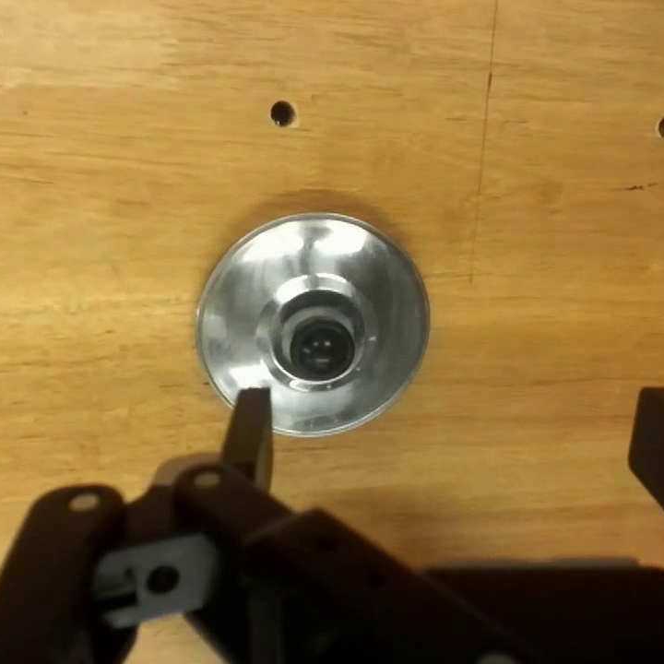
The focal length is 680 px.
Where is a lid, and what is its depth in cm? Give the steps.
Position in the image: (242, 294)
Opposite edges: (215, 267), (412, 378)
Apparent size = √((412 − 215)² + (378 − 267)²) = 226 px
Real size ≈ 9.3 cm
Depth = focal length × real size / apparent size = 680 × 9.3 / 226 = 28.0 cm
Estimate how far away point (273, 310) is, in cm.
25.9
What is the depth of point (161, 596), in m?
0.11
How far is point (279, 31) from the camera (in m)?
0.24
